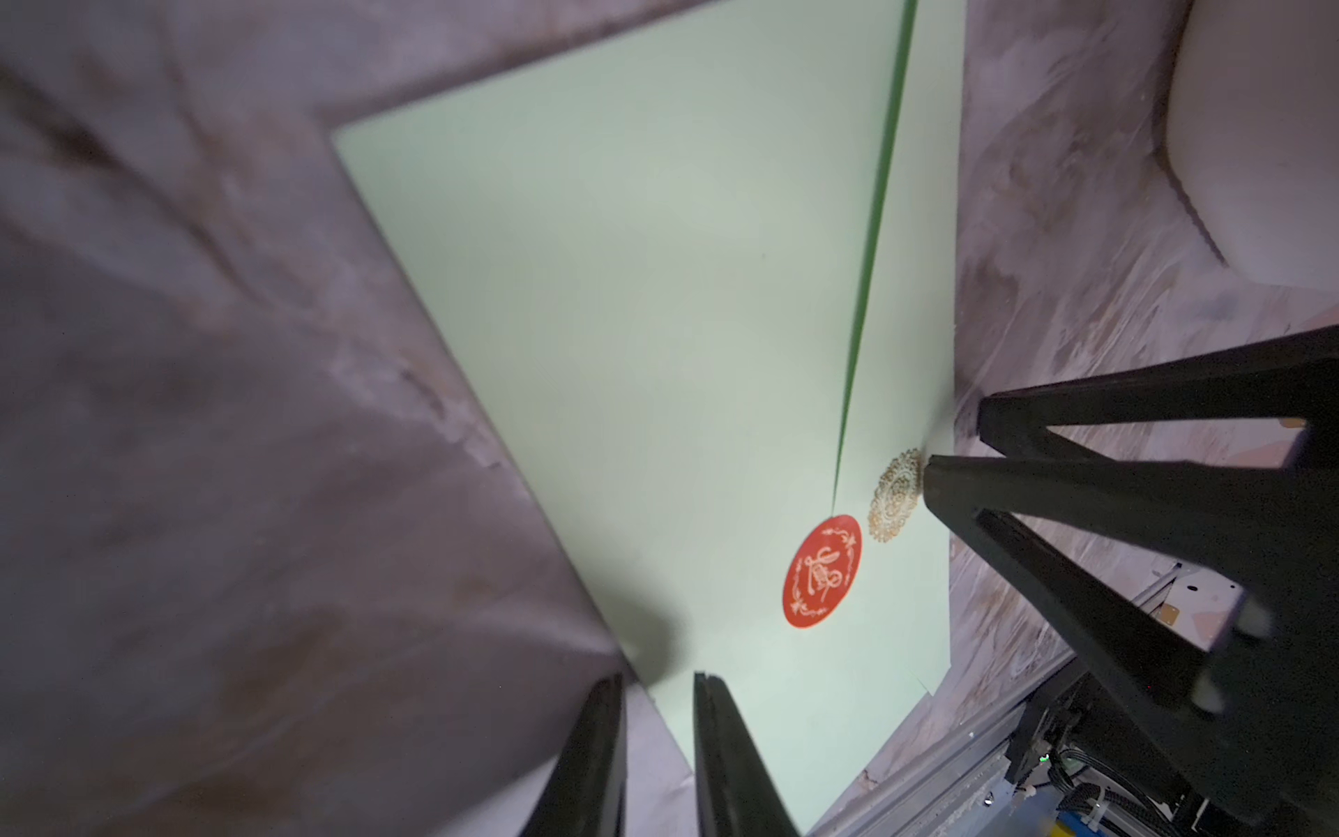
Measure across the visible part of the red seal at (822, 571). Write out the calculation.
True size: about 3.1 cm
Opposite edges: (795, 626), (850, 516)
Apparent size = sqrt((850 - 795)^2 + (626 - 516)^2) = 123 px
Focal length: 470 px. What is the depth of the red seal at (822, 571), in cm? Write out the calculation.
Depth = focal length * true size / apparent size = 470 * 3.1 / 123 = 11.8 cm
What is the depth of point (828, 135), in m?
0.083
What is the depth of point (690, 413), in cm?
8.5
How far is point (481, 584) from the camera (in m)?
0.073
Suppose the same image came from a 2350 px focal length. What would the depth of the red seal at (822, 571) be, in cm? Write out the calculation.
Depth = focal length * true size / apparent size = 2350 * 3.1 / 123 = 59.2 cm
